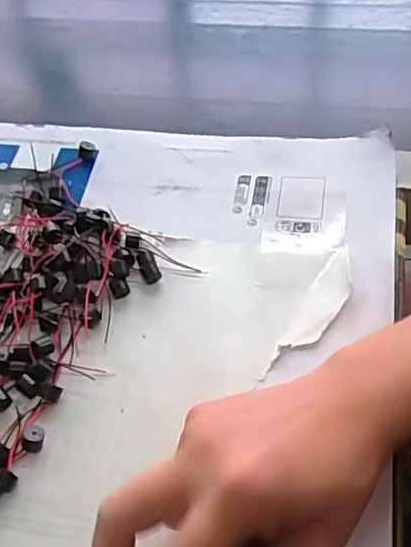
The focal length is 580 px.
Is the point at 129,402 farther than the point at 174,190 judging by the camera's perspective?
No

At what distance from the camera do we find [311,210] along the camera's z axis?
1.334 feet

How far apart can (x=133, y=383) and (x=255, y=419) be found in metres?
0.114

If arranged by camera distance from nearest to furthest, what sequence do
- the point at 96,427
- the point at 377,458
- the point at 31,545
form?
1. the point at 377,458
2. the point at 31,545
3. the point at 96,427

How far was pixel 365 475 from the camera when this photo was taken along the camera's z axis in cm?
23.8

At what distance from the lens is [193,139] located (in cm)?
46.5

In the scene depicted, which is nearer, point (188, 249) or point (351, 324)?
point (351, 324)

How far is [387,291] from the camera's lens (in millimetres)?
357

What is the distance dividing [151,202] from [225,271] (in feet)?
0.273

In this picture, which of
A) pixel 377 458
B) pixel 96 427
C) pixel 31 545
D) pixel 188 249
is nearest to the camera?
pixel 377 458

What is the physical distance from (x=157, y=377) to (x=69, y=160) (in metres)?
0.200

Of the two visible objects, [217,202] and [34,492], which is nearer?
[34,492]

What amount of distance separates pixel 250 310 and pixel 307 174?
0.121 meters

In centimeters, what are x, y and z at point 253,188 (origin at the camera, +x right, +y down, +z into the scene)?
(3.5, -5.9, 42.7)

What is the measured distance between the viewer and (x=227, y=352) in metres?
0.352

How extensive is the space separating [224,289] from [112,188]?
4.87 inches

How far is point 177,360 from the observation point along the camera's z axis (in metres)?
0.350

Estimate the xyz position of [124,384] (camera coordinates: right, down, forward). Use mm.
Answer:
(-48, 66, 341)

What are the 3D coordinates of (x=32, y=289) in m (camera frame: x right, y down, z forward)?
(-0.107, 0.012, 0.369)

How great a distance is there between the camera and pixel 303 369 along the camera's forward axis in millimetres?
339

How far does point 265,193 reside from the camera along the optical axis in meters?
0.424

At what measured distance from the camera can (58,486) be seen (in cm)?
30.7

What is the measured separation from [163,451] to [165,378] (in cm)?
4.6
